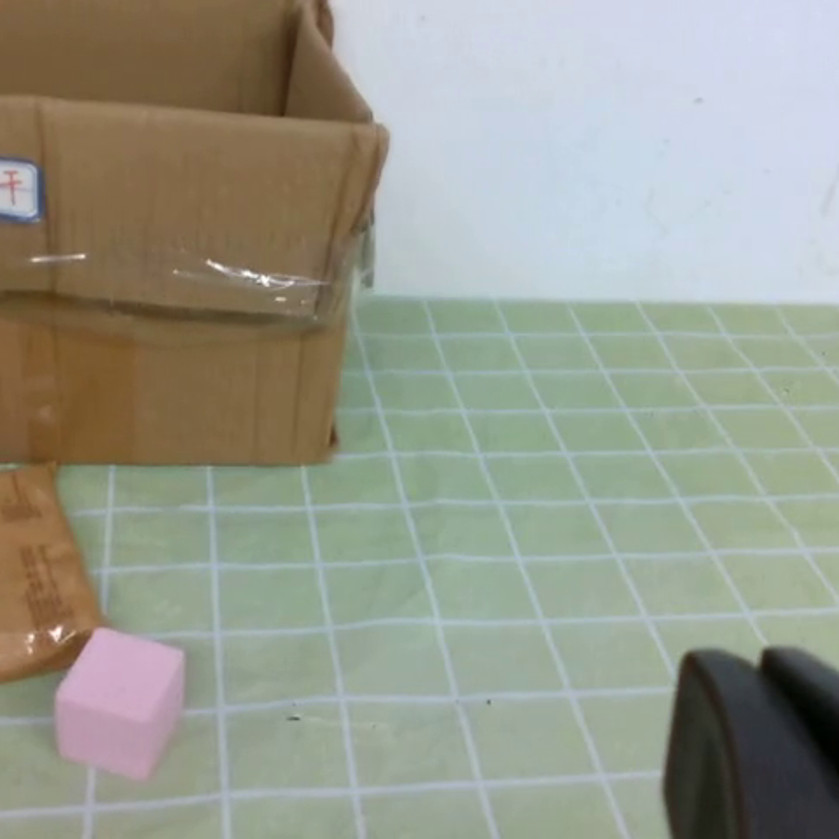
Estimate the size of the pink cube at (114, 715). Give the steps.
Physical span ~ 5.0 cm
Endpoints: (99, 767), (139, 637)
Span in the image = sqrt((139 - 99)**2 + (767 - 637)**2) = 136 px
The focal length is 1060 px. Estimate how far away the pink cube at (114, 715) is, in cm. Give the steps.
Distance = focal length * physical span / span in the image = 1060 * 5.0 / 136 = 39.0 cm
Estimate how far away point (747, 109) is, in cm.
66.2
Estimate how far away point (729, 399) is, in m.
0.651
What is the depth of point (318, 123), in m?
0.436
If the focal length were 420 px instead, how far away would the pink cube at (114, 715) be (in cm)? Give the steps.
Distance = focal length * physical span / span in the image = 420 * 5.0 / 136 = 15.4 cm
